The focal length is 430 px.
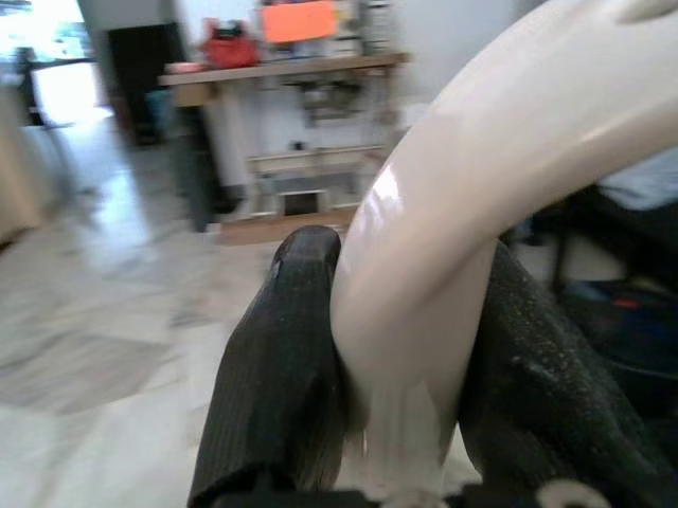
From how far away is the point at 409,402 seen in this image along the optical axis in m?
0.065

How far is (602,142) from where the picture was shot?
2.43 inches

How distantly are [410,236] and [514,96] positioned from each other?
0.028 metres

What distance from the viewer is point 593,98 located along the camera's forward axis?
6.1 cm

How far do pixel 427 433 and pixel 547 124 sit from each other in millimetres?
52

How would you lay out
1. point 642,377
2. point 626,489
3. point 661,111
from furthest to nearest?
point 642,377 > point 626,489 > point 661,111

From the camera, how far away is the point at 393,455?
7.4 centimetres

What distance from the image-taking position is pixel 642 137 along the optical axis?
60mm

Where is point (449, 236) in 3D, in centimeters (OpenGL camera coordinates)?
(1.9, 0.2, -7.6)

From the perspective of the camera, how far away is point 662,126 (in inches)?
2.31

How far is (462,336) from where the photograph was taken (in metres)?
0.064

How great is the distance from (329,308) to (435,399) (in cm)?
2.1

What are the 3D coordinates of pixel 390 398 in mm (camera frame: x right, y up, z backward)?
(8, -23, -65)

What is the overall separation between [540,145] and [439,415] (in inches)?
1.76

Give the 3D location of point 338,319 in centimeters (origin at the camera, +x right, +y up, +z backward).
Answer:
(0.0, -1.0, -6.4)

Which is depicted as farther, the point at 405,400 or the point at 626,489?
the point at 626,489

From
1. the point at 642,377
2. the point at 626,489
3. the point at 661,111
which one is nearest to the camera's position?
the point at 661,111

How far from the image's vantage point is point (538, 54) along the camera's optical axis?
0.067 m

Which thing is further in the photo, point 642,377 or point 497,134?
point 642,377

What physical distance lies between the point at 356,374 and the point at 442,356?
0.51 inches

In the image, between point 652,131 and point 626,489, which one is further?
point 626,489

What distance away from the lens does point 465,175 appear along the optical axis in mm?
73
